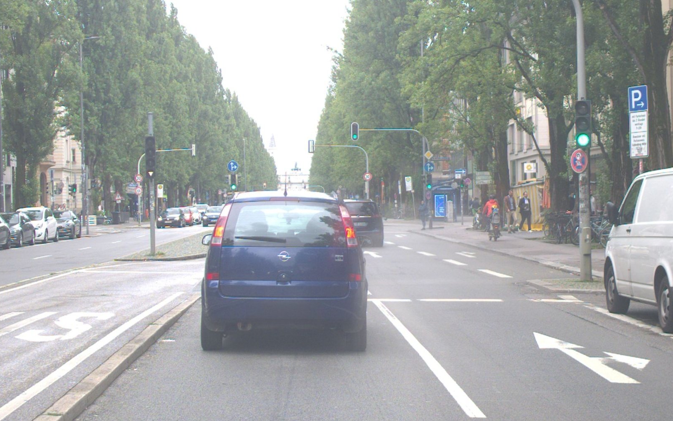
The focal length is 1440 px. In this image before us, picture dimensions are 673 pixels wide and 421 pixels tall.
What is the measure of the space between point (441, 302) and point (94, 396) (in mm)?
11986

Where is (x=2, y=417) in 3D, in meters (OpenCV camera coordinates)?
(-2.16, 1.33, 9.24)

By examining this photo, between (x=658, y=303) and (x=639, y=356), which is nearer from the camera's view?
(x=639, y=356)

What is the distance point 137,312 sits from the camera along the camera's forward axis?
742 inches

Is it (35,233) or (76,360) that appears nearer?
(76,360)

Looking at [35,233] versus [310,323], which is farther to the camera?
[35,233]

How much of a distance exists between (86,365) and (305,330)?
104 inches

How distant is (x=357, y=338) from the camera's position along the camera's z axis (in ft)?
46.6

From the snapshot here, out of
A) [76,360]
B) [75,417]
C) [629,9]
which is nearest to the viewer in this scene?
[75,417]

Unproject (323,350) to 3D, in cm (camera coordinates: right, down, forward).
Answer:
(-12, 137, 1423)

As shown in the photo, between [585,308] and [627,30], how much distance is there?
1940cm

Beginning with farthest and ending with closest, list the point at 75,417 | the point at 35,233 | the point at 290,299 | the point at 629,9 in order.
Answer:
the point at 35,233, the point at 629,9, the point at 290,299, the point at 75,417

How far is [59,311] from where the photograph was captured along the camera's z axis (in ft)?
60.1

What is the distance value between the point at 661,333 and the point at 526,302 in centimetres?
469

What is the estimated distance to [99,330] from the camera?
1580 cm

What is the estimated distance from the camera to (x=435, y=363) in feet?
44.7

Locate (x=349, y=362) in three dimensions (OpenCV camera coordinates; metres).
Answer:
(0.12, 1.42, 13.53)

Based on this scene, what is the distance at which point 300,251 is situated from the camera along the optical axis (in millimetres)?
13701

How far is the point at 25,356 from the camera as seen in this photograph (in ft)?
43.1

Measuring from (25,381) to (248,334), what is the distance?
3.30m

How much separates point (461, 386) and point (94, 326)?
5736mm

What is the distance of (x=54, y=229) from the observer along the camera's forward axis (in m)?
62.6

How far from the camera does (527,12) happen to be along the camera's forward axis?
177ft
